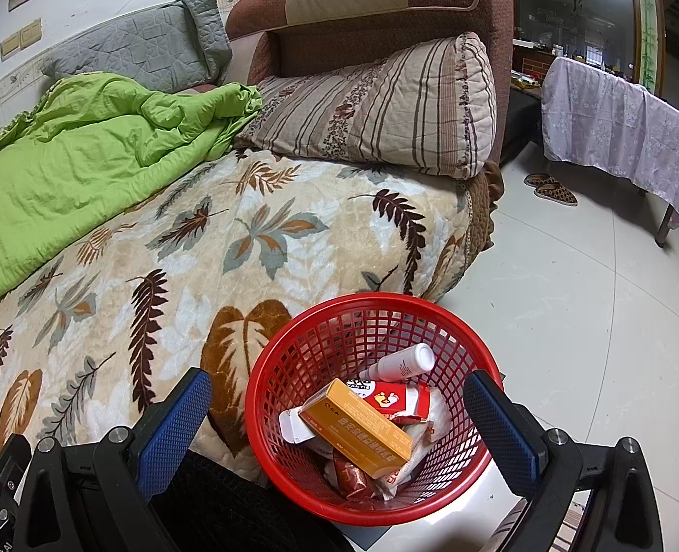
Which object, the orange carton at (358, 428) or the red-and-white packet at (400, 398), has more distance to the camera? The red-and-white packet
Which object, the white tube at (400, 362) or the striped bolster at (378, 106), has more distance to the camera? The striped bolster
Which object, point (554, 129) or point (313, 26), has more distance to the camera? Point (554, 129)
Which object, point (352, 207) or point (443, 266), has more distance to the camera? Point (443, 266)
Estimate the camera's range to point (213, 201). I need it in millimeters. 508 mm
Say whether point (282, 205) is located less than 200 mm from the camera that shot this. Yes or no? No
Camera distance of point (393, 118)? I need it in millimeters. 474 mm
